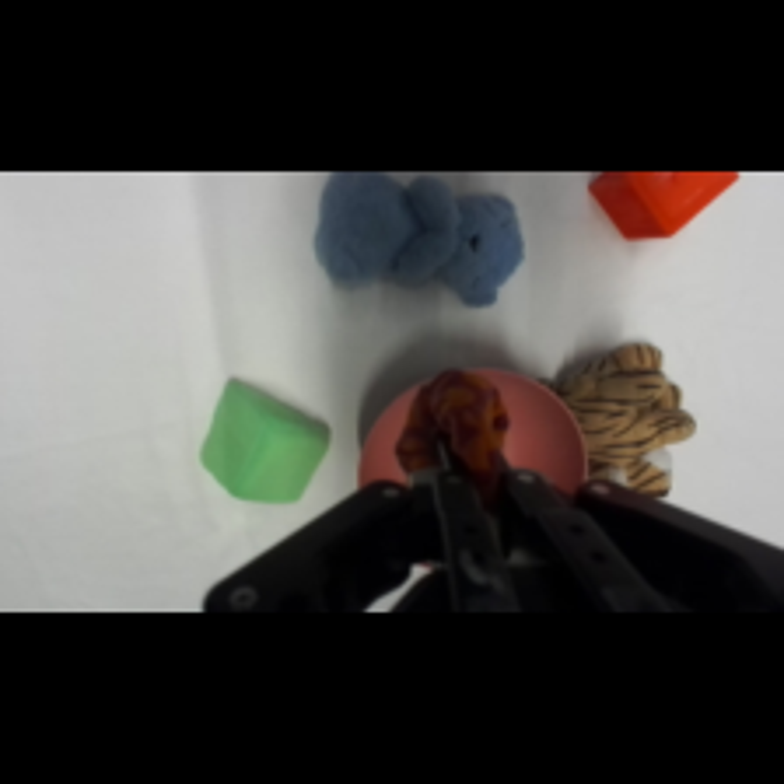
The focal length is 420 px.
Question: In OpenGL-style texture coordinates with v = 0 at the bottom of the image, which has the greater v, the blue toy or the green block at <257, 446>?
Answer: the blue toy

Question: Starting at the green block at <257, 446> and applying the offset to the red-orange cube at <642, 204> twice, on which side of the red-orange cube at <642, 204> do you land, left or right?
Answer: right

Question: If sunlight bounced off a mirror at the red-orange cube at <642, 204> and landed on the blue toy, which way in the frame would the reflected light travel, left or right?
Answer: left

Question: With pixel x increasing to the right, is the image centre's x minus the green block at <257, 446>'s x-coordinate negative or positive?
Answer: positive

